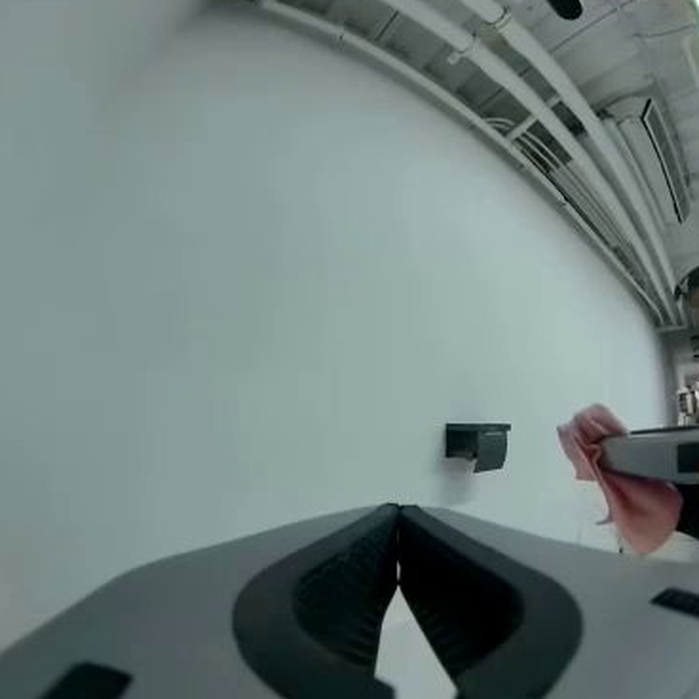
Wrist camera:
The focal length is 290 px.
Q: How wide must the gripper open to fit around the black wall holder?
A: 17.7cm.
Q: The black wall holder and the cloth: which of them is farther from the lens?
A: The black wall holder.
